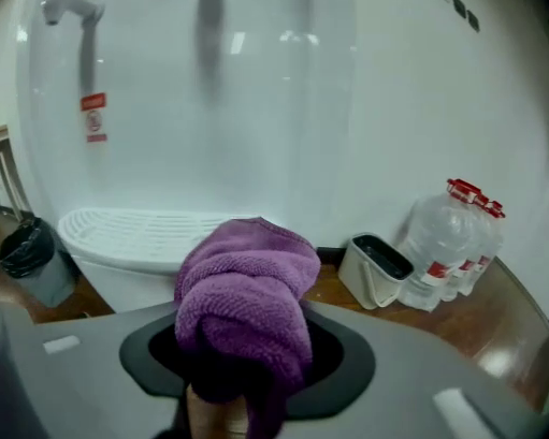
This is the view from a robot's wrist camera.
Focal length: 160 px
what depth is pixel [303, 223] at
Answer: About 66.3 centimeters from the camera.
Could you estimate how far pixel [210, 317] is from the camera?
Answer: The camera is 5.9 centimeters from pixel [210, 317].
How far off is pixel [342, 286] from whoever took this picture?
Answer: Somewhere near 64.9 centimeters.
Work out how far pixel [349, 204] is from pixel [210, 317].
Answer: Around 66.1 centimeters.
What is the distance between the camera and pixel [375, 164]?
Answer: 54.8 centimeters, roughly.
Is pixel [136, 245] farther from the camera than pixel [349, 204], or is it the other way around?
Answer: Pixel [349, 204] is deeper.
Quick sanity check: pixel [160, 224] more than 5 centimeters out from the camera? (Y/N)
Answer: Y
